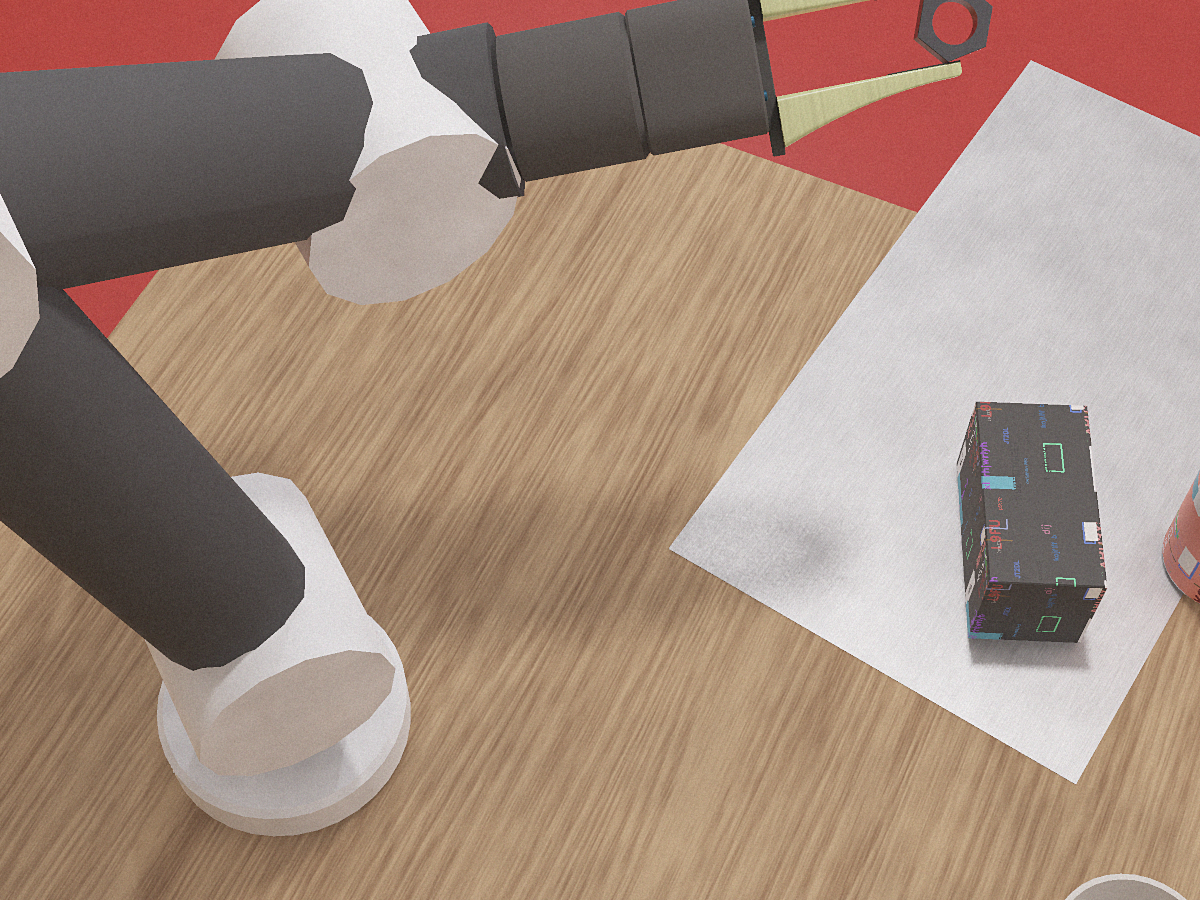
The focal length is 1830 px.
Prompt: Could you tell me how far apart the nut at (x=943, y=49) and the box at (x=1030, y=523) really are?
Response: 32.7 centimeters

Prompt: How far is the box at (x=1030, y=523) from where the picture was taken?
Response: 106.6 centimeters

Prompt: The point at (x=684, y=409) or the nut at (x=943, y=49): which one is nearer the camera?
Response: the nut at (x=943, y=49)

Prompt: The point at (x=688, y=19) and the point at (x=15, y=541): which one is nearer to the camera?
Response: the point at (x=688, y=19)

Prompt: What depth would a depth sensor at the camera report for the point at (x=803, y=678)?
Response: 109.4 centimeters

